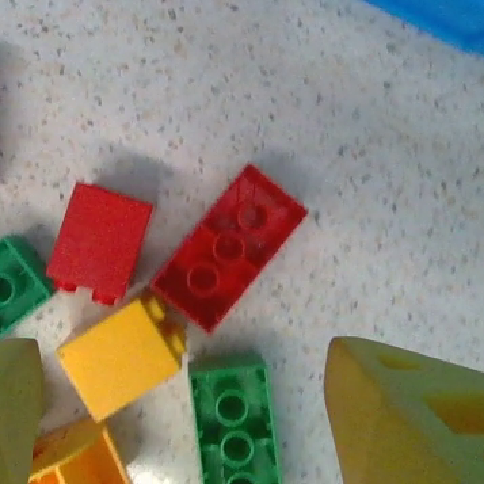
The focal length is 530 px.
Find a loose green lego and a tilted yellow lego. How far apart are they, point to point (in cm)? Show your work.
Loose green lego: at (236, 420), depth ≈ 20.7 cm
Tilted yellow lego: at (124, 354), depth ≈ 20.1 cm
Difference in the image plane ≈ 5.2 cm
Depth difference = 20.7 − 20.1 = 0.6 cm
Total distance = √(difference in the image plane² + depth difference²) = √(5.2² + 0.6²) = 5.2 cm
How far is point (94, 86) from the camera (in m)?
0.24
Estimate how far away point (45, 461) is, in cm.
19.5
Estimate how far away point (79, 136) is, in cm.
23.9
